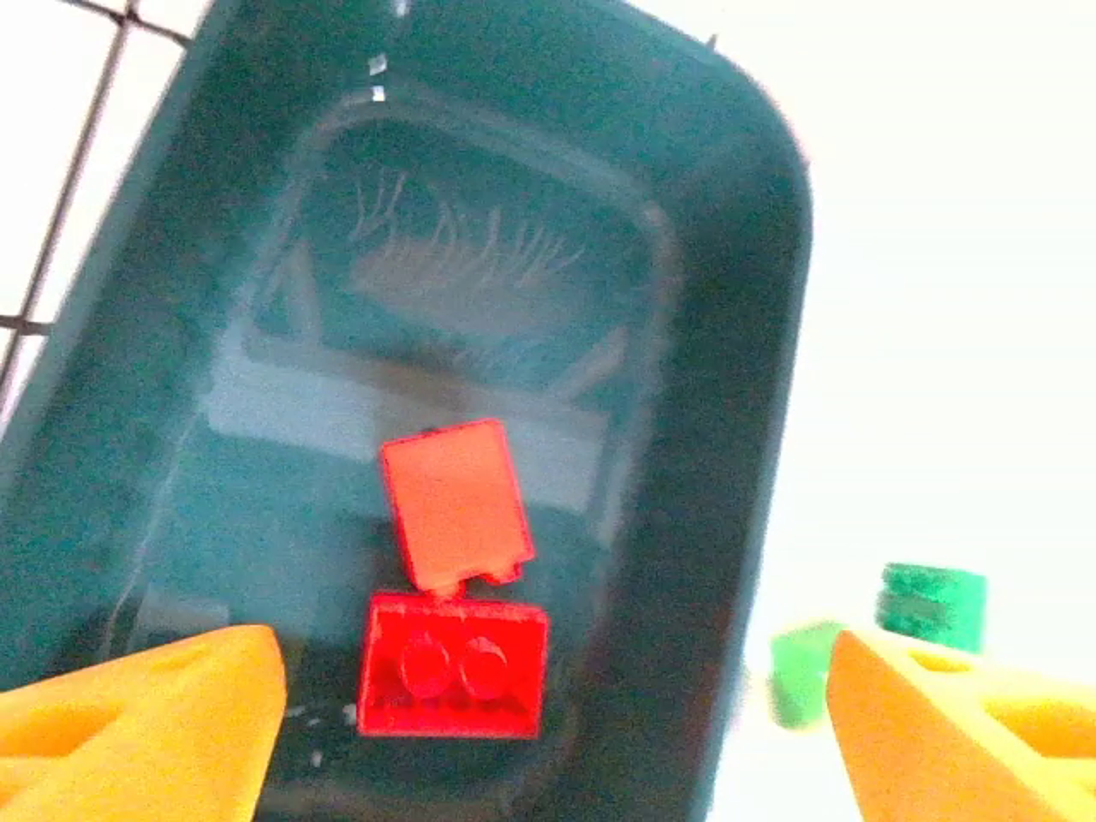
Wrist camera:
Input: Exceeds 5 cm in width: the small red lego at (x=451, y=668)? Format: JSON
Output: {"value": false}
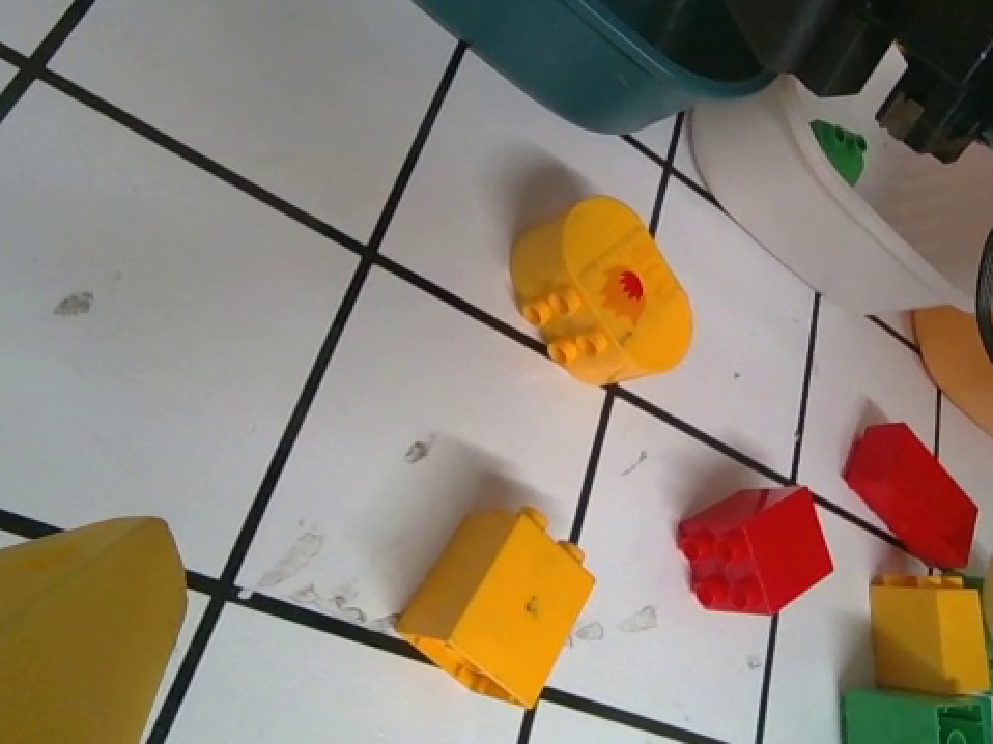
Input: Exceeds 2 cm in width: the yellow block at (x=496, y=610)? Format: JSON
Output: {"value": true}
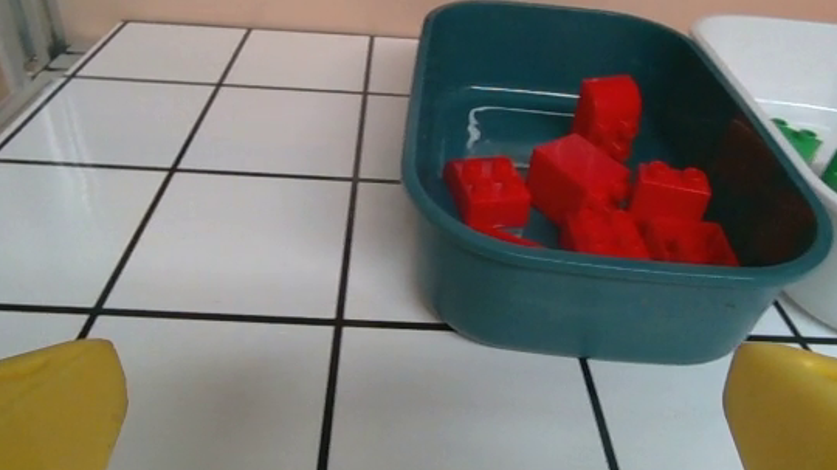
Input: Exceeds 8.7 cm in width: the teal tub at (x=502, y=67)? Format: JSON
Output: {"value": true}
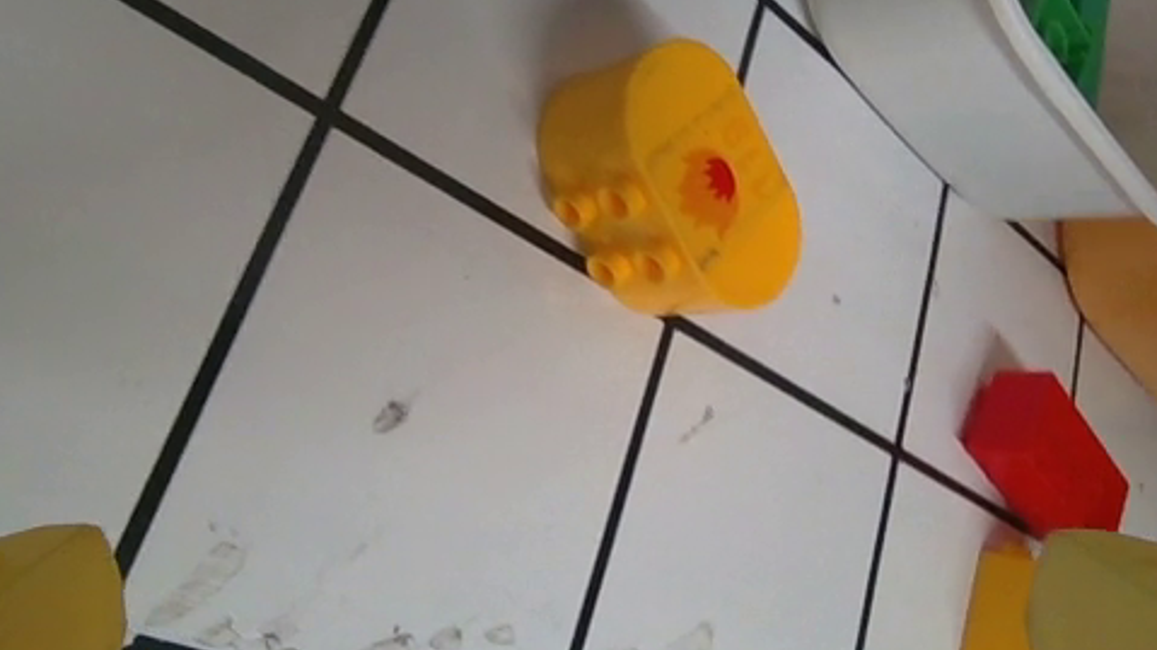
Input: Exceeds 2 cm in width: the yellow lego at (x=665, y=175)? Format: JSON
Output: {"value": true}
